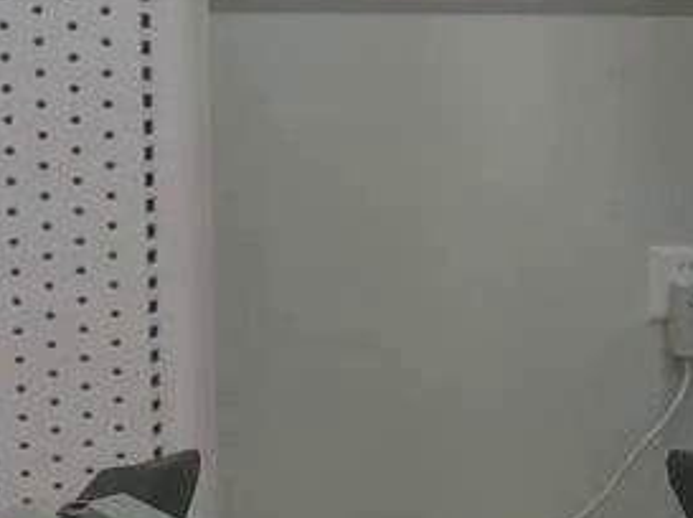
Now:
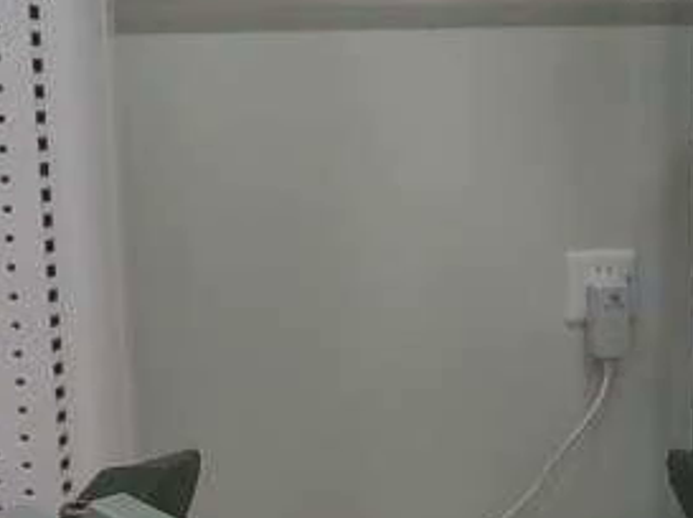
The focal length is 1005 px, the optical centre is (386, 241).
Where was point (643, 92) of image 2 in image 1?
out of view
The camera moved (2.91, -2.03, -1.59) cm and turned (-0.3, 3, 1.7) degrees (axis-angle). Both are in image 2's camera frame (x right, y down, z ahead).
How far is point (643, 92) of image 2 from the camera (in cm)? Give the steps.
In image 1: out of view, so can't triangulate
Depth ≈ 113.9 cm
